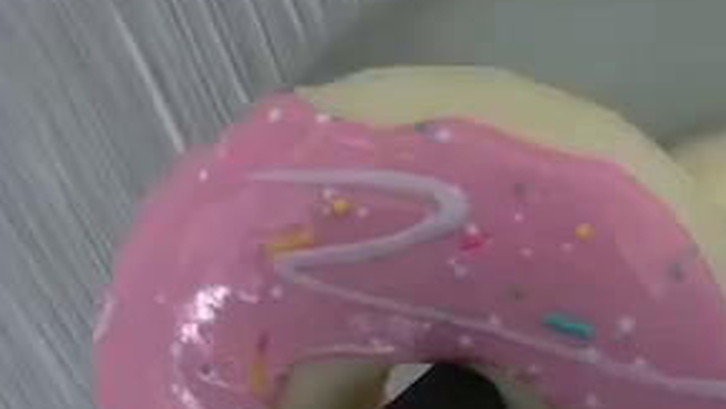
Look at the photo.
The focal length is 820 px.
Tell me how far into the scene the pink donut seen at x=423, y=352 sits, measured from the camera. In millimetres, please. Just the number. 81
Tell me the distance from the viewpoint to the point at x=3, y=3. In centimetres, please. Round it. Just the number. 16
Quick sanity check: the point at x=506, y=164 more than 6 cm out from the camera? yep
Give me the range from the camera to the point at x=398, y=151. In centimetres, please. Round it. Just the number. 8
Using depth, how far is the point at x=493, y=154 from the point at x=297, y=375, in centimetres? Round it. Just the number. 3
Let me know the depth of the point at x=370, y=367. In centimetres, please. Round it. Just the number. 9
